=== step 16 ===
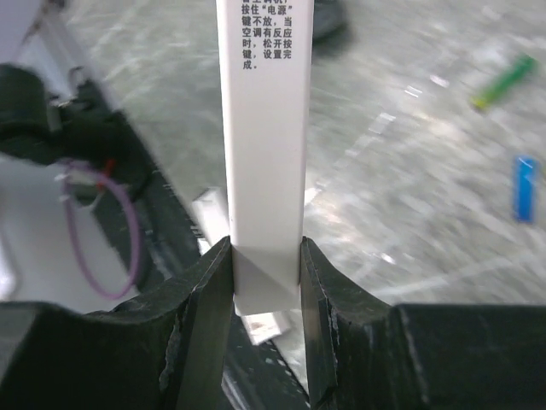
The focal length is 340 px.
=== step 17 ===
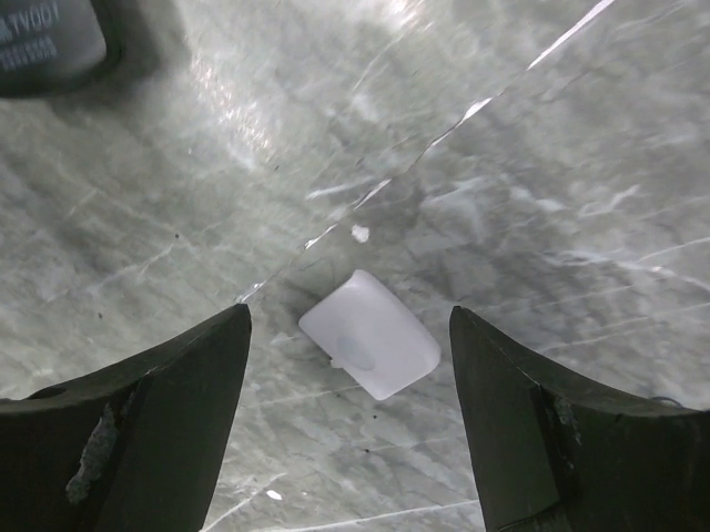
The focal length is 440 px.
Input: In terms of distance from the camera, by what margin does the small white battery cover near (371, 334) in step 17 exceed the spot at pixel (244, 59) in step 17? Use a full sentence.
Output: Relative to the camera, the small white battery cover near (371, 334) in step 17 is deeper than the spot at pixel (244, 59) in step 17 by 3 cm.
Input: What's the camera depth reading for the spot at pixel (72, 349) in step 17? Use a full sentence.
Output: The estimated depth of the spot at pixel (72, 349) in step 17 from the camera is 19 cm.
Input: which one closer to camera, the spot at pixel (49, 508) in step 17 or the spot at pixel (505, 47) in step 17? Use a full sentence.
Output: Of the spot at pixel (49, 508) in step 17 and the spot at pixel (505, 47) in step 17, the lower depth value goes to the spot at pixel (49, 508) in step 17.
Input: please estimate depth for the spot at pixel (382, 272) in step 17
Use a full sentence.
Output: Looking through the camera, the spot at pixel (382, 272) in step 17 is about 16 cm away.
